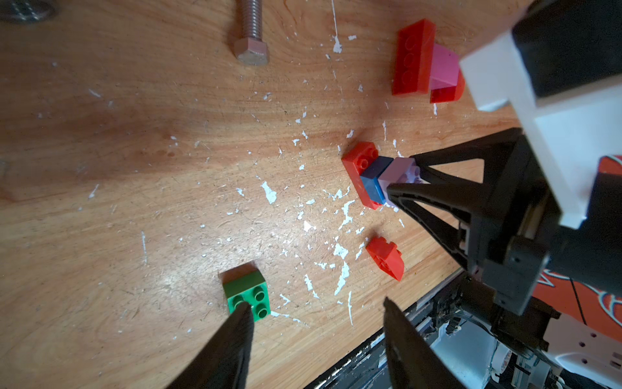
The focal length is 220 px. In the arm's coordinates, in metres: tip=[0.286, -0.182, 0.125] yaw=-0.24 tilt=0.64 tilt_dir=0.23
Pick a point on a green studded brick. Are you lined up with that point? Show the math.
Green studded brick: pixel (247, 291)
Where the gripper would land if lowered straight down: (243, 231)
Error right in the picture ~ -0.004 m
Error up in the picture ~ -0.042 m
Picture right, in the arm's axes = (cos(yaw), sin(yaw)) = (cos(-0.24), sin(-0.24)) = (0.971, -0.238)
Picture up, in the arm's axes = (-sin(yaw), cos(yaw)) = (0.238, 0.971)
Move = error right * picture right + error up * picture up = -0.004 * (0.971, -0.238) + (-0.042) * (0.238, 0.971) = (-0.014, -0.040) m
New position = tip + move = (0.286, -0.182) + (-0.014, -0.040) = (0.272, -0.222) m
Distance to move = sqrt((-0.014)**2 + (-0.040)**2) = 0.042 m
Lined up (within 0.02 m)? 0.042 >= 0.02, so no
